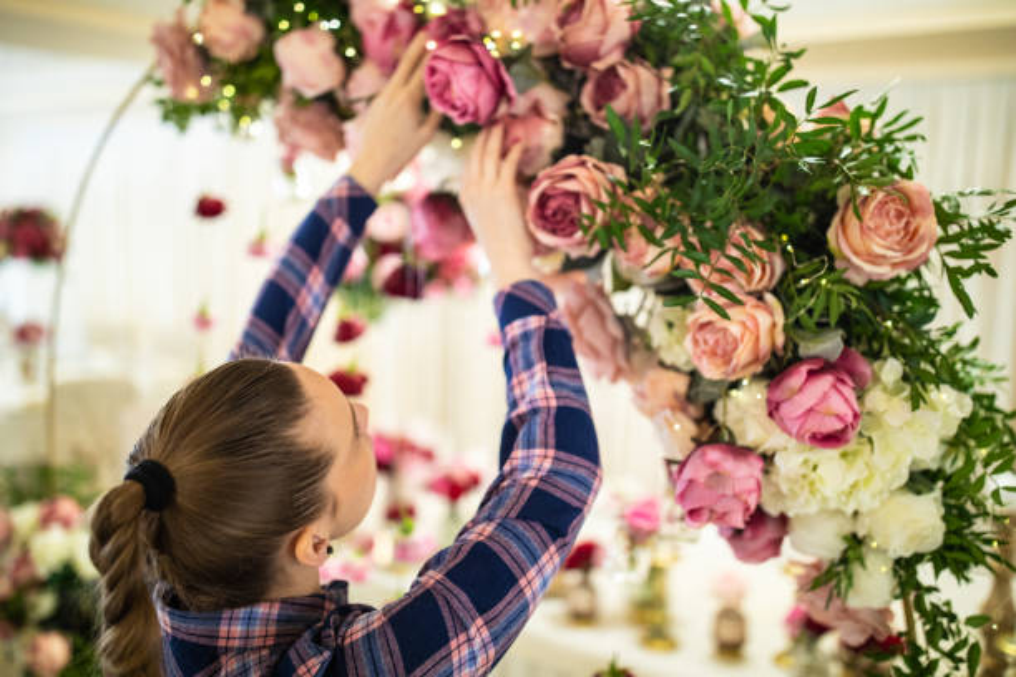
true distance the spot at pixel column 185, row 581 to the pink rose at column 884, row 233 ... 0.8 m
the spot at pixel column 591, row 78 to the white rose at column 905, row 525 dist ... 0.6 m
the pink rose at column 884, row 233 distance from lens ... 1.2 m
